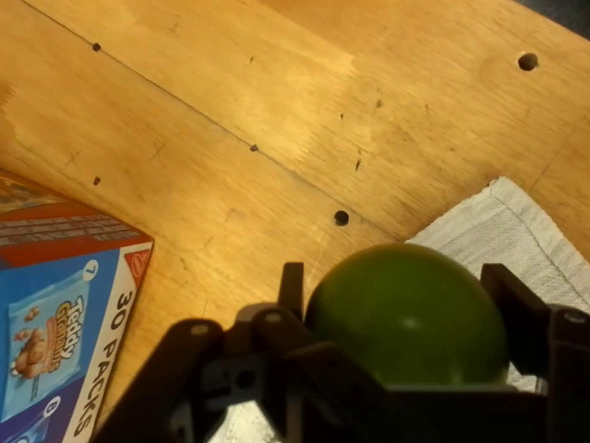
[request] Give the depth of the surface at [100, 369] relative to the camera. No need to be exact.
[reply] approximately 29 centimetres
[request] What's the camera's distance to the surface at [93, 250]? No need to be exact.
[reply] approximately 25 centimetres
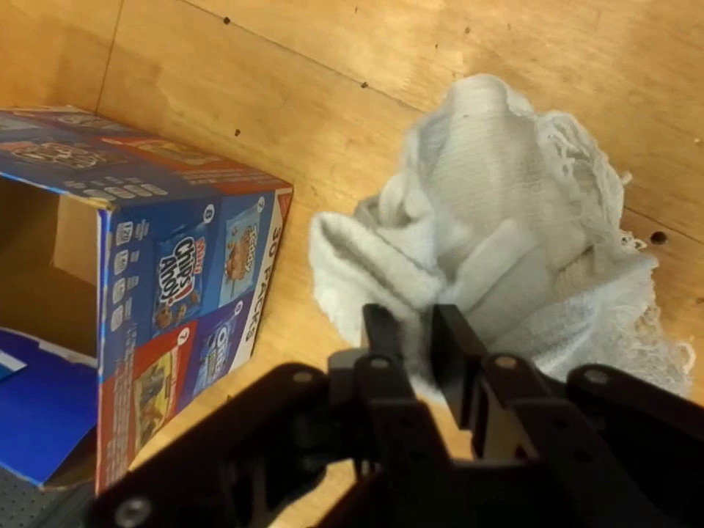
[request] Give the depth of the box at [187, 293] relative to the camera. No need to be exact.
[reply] approximately 32 centimetres
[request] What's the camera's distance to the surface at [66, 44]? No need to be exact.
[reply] approximately 48 centimetres
